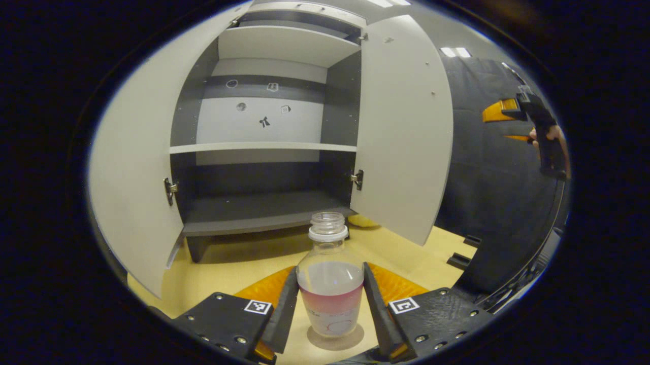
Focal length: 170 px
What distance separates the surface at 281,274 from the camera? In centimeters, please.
11.0 cm

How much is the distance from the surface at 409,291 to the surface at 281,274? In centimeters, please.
9.8 cm

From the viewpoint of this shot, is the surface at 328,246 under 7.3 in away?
yes

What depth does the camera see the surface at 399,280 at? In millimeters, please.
91 mm

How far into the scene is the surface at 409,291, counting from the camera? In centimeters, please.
7.4 cm

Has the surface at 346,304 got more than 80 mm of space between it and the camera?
yes

